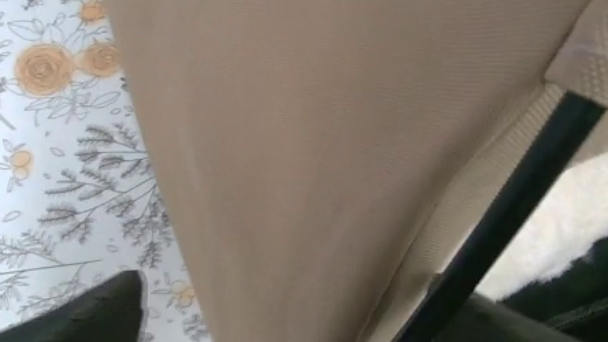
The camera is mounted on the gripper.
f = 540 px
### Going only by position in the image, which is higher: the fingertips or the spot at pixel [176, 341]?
the fingertips

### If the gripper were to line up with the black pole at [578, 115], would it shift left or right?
right

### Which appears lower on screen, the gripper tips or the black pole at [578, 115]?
the gripper tips

